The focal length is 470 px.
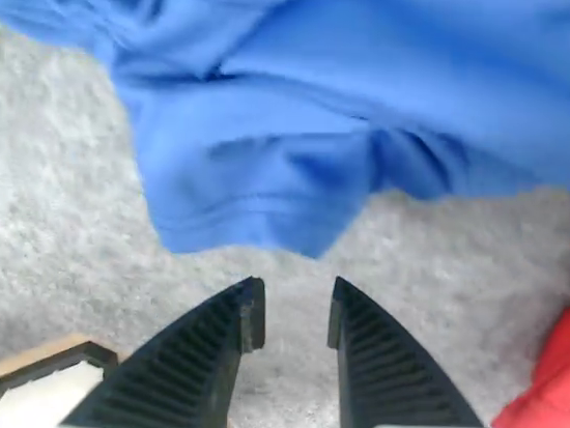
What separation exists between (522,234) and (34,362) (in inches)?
8.09

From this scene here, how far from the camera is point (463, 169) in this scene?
0.138 meters

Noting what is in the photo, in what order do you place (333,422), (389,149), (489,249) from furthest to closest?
(333,422)
(489,249)
(389,149)

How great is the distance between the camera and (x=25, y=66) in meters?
0.142

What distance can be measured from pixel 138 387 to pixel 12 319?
13.6 centimetres

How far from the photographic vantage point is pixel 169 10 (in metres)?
0.108

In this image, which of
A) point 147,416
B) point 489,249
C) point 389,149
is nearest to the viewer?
point 147,416

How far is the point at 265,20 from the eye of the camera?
0.115 m

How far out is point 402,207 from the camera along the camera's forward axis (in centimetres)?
15.5

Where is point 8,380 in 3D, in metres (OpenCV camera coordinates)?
(-0.123, 0.075, 0.211)

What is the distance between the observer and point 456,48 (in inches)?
4.60

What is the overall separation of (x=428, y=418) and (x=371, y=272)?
8.9cm

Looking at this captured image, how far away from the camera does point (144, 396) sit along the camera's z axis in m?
0.087

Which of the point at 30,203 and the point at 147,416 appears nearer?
the point at 147,416

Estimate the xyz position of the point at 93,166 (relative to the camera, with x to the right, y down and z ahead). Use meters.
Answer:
(-0.063, -0.016, 0.157)

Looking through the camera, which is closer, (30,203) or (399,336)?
(399,336)

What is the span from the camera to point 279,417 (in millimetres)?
210

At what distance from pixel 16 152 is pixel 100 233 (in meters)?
0.038

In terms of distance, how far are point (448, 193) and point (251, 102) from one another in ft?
0.225

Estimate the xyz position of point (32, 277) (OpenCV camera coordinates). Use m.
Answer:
(-0.097, 0.024, 0.183)

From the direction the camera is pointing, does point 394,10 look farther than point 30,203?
No

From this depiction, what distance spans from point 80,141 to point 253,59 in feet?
0.225

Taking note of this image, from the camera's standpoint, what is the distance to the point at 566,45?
12.0cm
